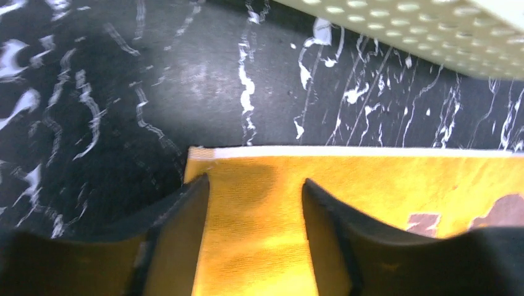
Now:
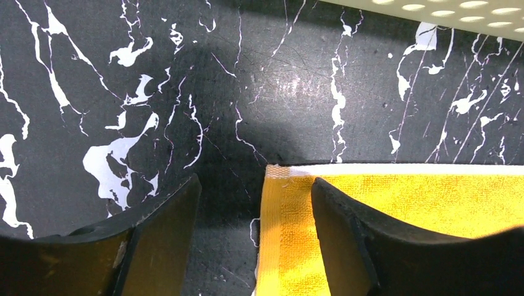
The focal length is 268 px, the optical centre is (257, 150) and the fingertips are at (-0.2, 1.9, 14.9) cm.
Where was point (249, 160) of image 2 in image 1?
[155, 148]
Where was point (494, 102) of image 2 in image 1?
[373, 94]
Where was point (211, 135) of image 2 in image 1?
[109, 119]
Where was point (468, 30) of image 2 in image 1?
[354, 30]
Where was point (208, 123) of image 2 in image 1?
[104, 105]
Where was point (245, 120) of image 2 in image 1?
[149, 103]
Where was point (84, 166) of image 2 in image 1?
out of view
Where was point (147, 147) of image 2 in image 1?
[21, 132]
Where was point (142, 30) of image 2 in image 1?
out of view
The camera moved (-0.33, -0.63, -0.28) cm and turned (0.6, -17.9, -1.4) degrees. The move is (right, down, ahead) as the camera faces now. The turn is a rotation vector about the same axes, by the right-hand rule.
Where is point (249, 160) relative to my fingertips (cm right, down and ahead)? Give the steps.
Match in image 1: (155, 148)
Lens distortion: small, but the point shifts too little to triangulate reliably
Estimated depth ≈ 15.1 cm
Right of the camera = (x - centre x) · depth / focal length = (249 - 257) · 15.1 / 268 = -0.5 cm
Down from the camera = (y - centre y) · depth / focal length = (160 - 150) · 15.1 / 268 = 0.6 cm
From the fingertips = (right, down, depth) - fingertips = (-0.5, 0.6, 15.1) - (-0.2, 1.9, 14.9) = (-0.3, -1.3, 0.2) cm
Would closing now pinch that exact spot? maybe
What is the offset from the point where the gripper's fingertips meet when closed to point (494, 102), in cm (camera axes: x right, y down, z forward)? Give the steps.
Match in image 1: (373, 94)
Lens distortion: small, but the point shifts too little to triangulate reliably
Estimated depth ≈ 15.7 cm
Right of the camera ≈ 14.1 cm
Down from the camera ≈ -2.9 cm
From the fingertips = (right, down, depth) - fingertips = (14.1, -2.9, 15.7) - (-0.2, 1.9, 14.9) = (14.3, -4.8, 0.8) cm
Would closing now pinch that exact spot? no
